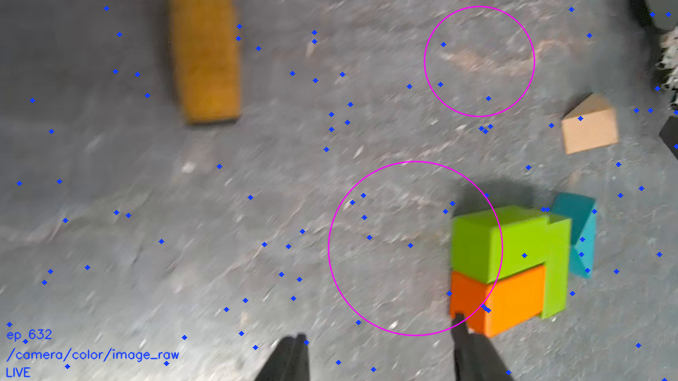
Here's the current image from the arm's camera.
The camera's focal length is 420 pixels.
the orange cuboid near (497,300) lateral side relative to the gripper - Right.
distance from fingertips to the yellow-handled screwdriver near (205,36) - 110 millimeters.
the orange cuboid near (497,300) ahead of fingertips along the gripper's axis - 111 millimeters.
